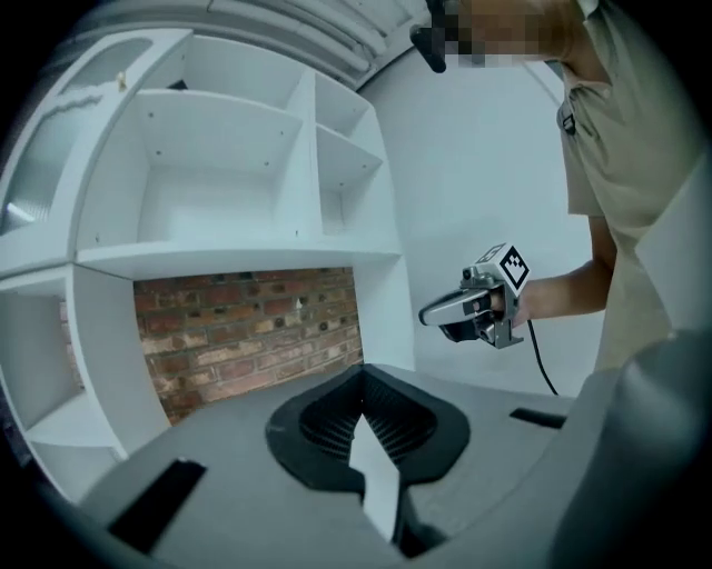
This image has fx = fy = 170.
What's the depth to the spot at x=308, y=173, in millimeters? 292 mm
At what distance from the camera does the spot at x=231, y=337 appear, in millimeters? 435 mm
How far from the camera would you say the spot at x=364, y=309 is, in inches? 25.9 in
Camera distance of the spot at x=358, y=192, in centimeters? 58.8 cm
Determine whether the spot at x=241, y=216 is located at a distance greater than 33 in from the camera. No
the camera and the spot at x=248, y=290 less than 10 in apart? No
